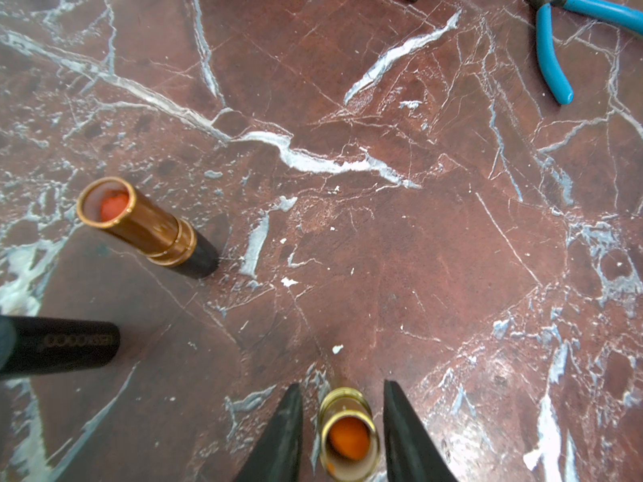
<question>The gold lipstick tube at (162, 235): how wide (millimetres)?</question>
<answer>That'd be about 16 millimetres.</answer>
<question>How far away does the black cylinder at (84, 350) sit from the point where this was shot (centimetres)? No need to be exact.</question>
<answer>It's about 11 centimetres away.</answer>
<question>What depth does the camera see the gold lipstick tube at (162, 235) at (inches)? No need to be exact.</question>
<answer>Approximately 4 inches.</answer>
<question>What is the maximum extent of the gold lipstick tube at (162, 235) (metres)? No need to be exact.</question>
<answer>Estimated 0.06 metres.</answer>
